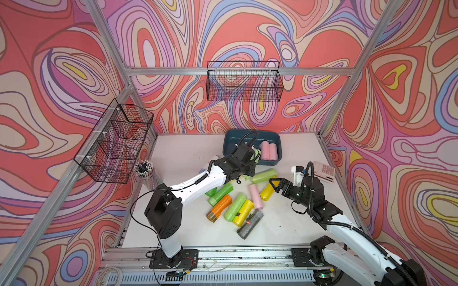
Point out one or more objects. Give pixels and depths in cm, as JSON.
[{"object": "pink roll", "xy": [273, 154], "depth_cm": 106.6}, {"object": "clear cup of pencils", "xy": [144, 169], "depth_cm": 87.1}, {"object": "grey trash bag roll", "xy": [246, 229], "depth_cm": 79.7}, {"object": "orange trash bag roll", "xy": [226, 201], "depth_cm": 87.7}, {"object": "yellow roll", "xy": [239, 220], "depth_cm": 82.2}, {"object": "thin pink trash bag roll", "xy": [255, 192], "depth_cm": 90.5}]
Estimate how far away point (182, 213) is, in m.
0.470
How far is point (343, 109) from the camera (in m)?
1.034
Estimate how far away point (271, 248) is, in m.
0.777
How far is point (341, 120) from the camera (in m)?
1.048
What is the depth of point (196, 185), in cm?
50.4
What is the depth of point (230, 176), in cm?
59.6
